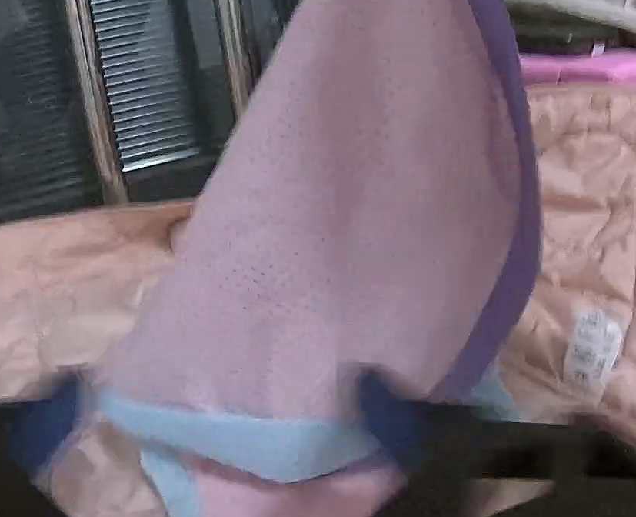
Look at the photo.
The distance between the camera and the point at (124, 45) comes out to 501 millimetres.
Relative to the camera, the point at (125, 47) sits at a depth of 502 millimetres.
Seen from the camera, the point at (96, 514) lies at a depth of 214 millimetres.
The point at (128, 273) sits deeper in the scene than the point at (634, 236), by 90 millimetres.
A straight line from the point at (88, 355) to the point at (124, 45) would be 320 millimetres long.
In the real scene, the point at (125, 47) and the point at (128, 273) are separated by 230 millimetres, point to point.
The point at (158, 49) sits 516 millimetres from the camera.
